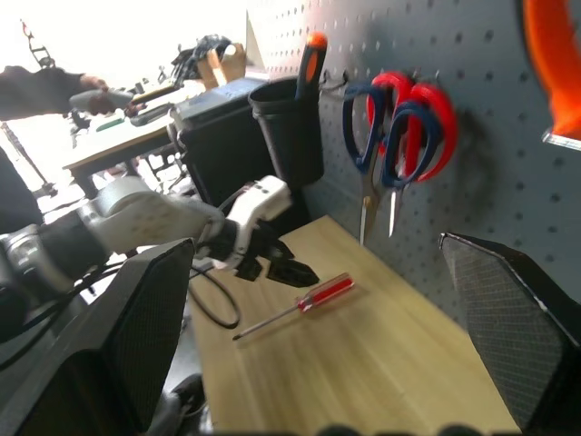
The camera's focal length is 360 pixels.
Find the real distance, not the image one, between the spot at (98,420) and the spot at (227,340). Reply in plain English.
The spot at (227,340) lies at a distance from the spot at (98,420) of about 44.8 centimeters.
Give the depth of the spot at (472,34) relative to the camera. Reply in plain English.
The camera is separated from the spot at (472,34) by 22.2 centimeters.
Could you check which is nearer to the camera, the spot at (98,420) or the spot at (227,340)? Reply in plain English.
Depth-wise, of the spot at (98,420) and the spot at (227,340), the nearer is the spot at (98,420).
Distance of the spot at (401,232) from the lens? Reply in plain English.
From where the picture was taken, the spot at (401,232) is about 43.0 centimeters away.
Quick one: how much further out is the spot at (77,220) than the spot at (182,245)? Reply in plain English.
The depth gap between the spot at (182,245) and the farther spot at (77,220) is 20.9 centimeters.
Depth to the spot at (346,385), please. Reply in plain English.
Measured from the camera, the spot at (346,385) is 37.6 centimeters away.
What's the 3D distance the spot at (77,220) to the spot at (472,34)? Reply in plain English.
Between the spot at (77,220) and the spot at (472,34), the distance is 33.0 centimeters.
